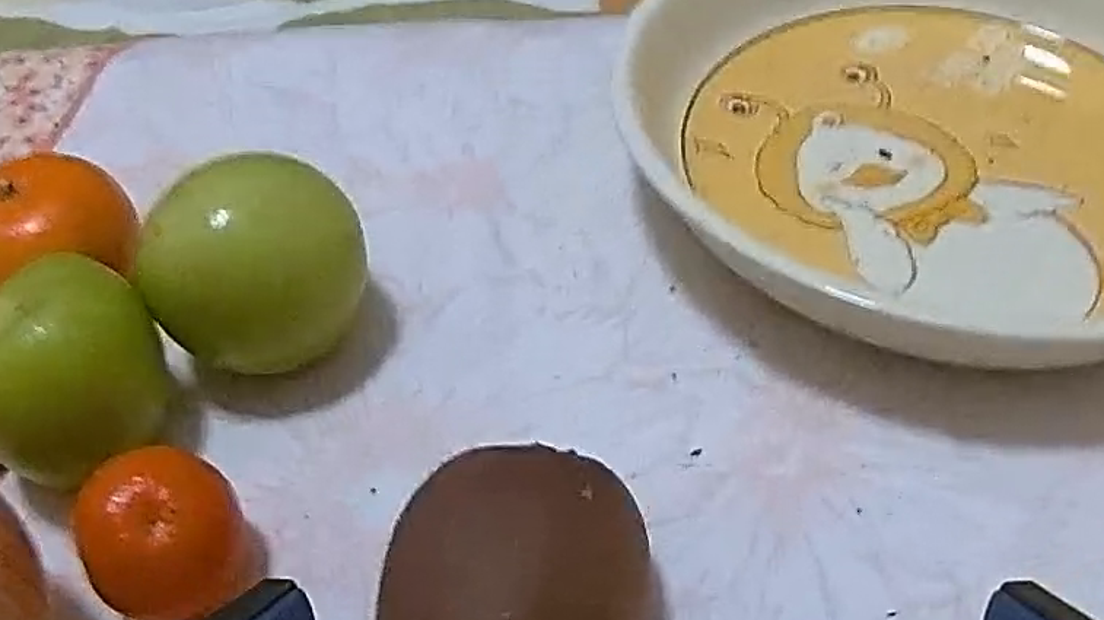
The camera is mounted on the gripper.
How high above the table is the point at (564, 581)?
0.031 m
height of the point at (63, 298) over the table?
0.047 m
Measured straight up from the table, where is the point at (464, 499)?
0.033 m
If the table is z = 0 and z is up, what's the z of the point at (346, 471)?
0.000 m
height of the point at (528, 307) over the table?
0.000 m
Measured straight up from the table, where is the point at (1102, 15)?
0.020 m
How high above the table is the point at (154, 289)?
0.036 m
